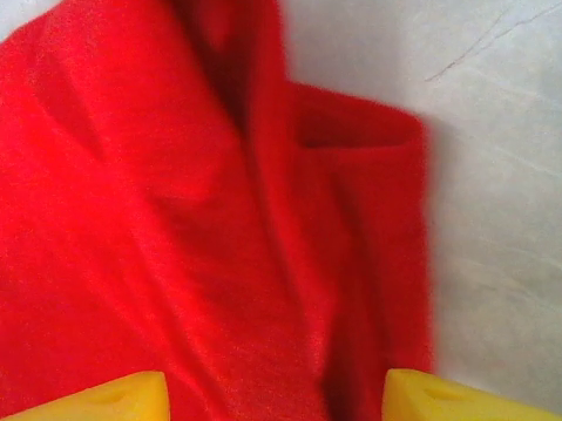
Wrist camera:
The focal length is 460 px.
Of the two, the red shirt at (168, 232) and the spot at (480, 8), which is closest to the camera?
the spot at (480, 8)
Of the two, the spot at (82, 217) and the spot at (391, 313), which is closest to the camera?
the spot at (391, 313)
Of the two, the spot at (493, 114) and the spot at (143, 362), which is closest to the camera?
the spot at (493, 114)
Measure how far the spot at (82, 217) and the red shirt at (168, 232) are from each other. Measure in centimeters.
5.3 cm
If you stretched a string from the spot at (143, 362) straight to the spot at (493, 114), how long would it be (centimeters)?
12.2 cm
